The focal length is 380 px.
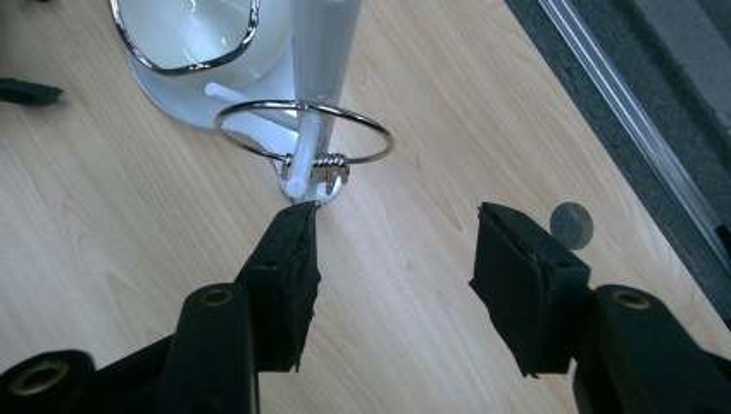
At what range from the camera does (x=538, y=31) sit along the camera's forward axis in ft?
3.52

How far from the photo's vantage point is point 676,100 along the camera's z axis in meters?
1.11

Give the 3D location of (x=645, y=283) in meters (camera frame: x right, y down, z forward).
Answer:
(0.291, 0.080, 0.385)

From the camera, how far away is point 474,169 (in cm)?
37.0

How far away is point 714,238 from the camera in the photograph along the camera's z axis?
106.8 centimetres

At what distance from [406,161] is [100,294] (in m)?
0.29

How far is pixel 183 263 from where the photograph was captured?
319mm

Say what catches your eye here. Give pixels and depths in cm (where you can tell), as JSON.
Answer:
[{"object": "small round grey disc", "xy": [573, 225], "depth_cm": 38.5}, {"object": "ring", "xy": [302, 130]}, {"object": "peg", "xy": [297, 168]}]

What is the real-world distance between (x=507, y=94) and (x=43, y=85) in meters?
0.41

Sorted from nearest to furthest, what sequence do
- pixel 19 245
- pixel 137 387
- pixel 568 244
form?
pixel 137 387, pixel 19 245, pixel 568 244

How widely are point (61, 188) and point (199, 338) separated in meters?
0.34

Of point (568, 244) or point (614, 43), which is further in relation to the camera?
point (614, 43)

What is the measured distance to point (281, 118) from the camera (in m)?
0.20

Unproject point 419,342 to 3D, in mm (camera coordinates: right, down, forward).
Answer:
(50, 124, 343)

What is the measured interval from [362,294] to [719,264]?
124.7 cm

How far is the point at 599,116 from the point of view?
106.4 centimetres

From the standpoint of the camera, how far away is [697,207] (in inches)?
42.21

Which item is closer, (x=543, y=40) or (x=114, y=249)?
(x=114, y=249)
